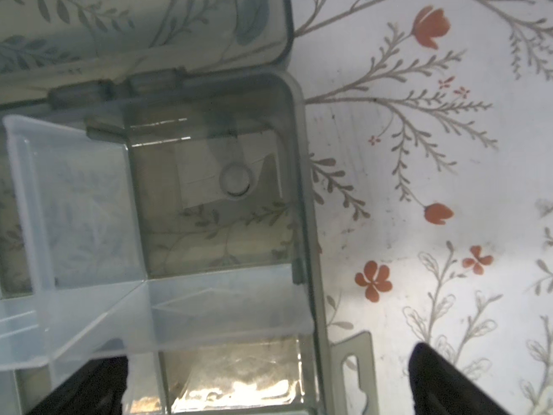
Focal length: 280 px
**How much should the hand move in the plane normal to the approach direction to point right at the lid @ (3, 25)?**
Left 12.0 cm, up 9.4 cm.

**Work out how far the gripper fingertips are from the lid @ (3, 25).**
17.6 cm.

